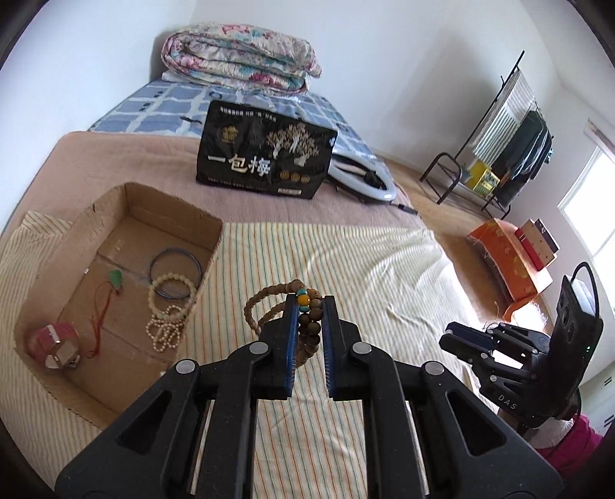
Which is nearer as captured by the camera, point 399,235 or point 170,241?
point 170,241

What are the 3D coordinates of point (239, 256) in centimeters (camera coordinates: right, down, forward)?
(-9.5, 1.9, 31.6)

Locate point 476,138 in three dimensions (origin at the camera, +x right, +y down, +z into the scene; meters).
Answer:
(1.372, -0.847, 1.437)

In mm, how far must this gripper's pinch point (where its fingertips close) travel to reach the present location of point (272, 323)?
38

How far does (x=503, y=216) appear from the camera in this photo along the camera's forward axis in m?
2.247

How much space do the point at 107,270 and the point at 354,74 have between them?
173.7 cm

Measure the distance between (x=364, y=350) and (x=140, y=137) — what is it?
571mm

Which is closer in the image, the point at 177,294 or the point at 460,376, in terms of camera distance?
the point at 177,294

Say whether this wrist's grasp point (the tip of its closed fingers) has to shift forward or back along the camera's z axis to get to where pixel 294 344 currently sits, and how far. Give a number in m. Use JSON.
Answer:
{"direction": "back", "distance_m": 0.048}

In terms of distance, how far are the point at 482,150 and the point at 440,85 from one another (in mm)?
656

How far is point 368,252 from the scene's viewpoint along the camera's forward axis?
1.399ft

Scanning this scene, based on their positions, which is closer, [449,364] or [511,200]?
[449,364]

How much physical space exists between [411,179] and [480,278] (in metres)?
1.004

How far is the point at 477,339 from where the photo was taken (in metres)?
0.176

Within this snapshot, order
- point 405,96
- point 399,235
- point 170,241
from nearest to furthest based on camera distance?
point 170,241 < point 399,235 < point 405,96

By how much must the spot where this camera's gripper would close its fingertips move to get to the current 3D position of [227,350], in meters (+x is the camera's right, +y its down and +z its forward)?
(-0.087, 0.083, 0.097)

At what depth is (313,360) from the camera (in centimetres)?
25.8

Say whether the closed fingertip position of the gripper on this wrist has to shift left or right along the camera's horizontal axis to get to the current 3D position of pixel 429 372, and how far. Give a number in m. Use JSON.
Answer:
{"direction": "right", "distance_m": 0.039}

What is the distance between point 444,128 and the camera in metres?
1.762

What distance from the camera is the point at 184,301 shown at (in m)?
0.236

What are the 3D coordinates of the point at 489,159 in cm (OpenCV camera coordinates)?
(164.2, -75.6, 159.6)

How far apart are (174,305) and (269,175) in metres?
0.271

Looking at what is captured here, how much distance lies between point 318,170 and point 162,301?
33.5cm

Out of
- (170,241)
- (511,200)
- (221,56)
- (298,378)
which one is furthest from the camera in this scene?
(511,200)

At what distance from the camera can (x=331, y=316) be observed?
0.098 m

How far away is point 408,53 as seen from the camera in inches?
47.79

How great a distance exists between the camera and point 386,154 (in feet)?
6.364
